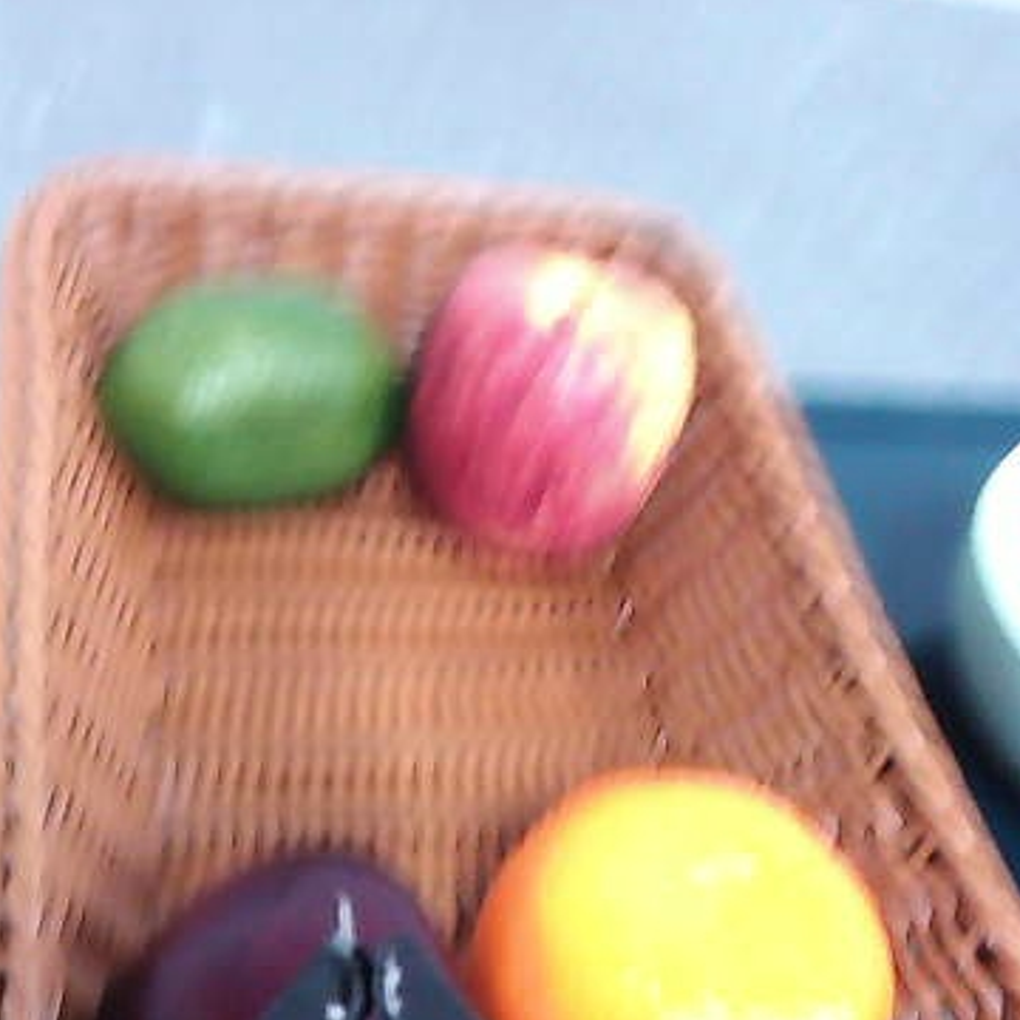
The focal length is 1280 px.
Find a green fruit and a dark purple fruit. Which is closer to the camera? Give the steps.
Green fruit: at (250, 392), depth ≈ 31.4 cm
Dark purple fruit: at (213, 987), depth ≈ 21.0 cm
Comparison: 21.0 < 31.4
Answer: dark purple fruit
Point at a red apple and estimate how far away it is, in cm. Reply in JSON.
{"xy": [553, 398], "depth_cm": 30.8}
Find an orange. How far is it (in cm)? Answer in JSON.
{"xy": [687, 976], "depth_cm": 22.5}
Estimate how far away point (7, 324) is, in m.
0.31
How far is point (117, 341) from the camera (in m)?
0.32
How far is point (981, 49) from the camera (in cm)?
65.7
